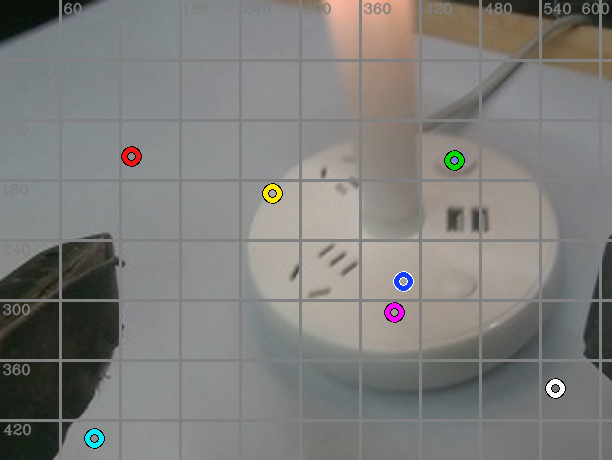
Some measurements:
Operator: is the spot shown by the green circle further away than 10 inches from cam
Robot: No
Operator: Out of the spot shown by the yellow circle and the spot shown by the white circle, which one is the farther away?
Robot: The spot shown by the yellow circle
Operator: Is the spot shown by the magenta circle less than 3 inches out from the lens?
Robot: No
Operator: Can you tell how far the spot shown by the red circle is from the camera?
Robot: 12 inches
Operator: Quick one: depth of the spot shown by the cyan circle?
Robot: 7 inches
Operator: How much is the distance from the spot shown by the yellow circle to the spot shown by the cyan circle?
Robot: 5 inches
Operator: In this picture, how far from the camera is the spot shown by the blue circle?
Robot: 6 inches
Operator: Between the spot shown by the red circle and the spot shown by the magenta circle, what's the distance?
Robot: 9 inches
